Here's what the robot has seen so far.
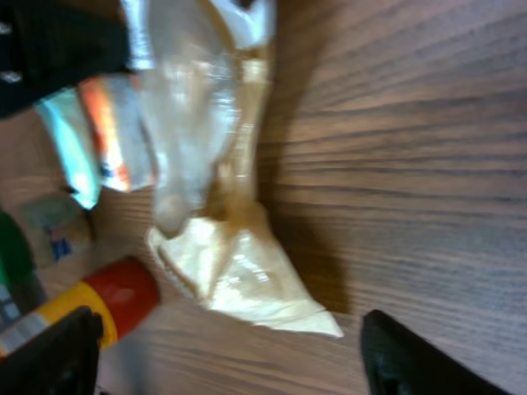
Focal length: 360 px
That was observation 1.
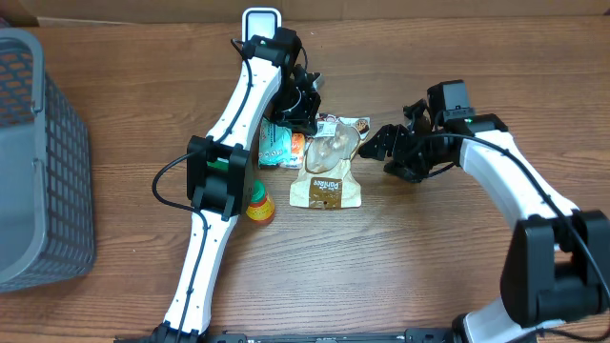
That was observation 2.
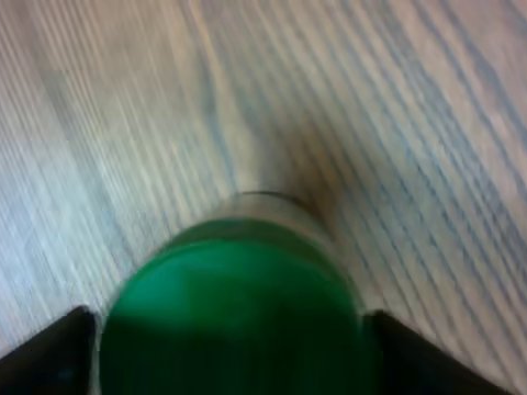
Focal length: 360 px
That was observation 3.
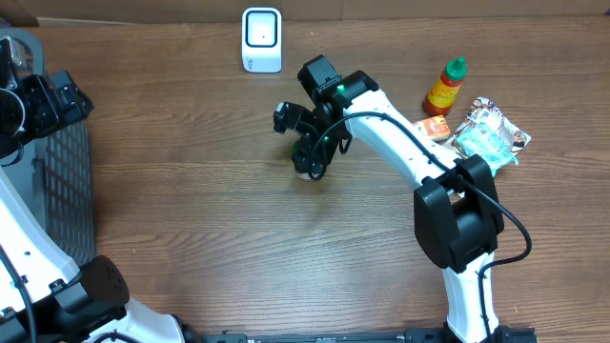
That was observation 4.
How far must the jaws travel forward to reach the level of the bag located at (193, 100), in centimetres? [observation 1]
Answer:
8.4 cm
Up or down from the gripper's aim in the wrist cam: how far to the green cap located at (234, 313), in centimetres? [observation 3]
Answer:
1.9 cm up
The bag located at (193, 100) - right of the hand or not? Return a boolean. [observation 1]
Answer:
false
